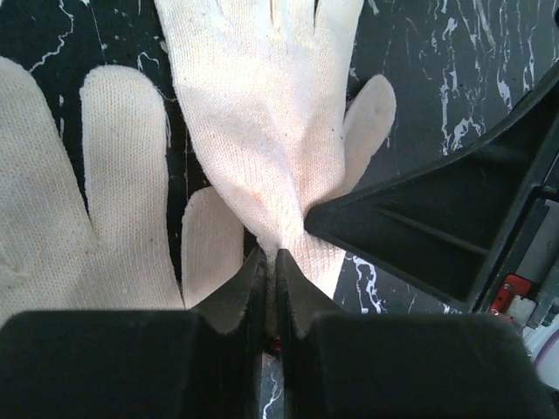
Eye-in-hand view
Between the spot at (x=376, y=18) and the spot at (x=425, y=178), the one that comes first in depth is the spot at (x=425, y=178).
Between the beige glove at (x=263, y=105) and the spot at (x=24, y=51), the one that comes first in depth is the spot at (x=24, y=51).
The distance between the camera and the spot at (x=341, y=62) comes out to 18 cm.
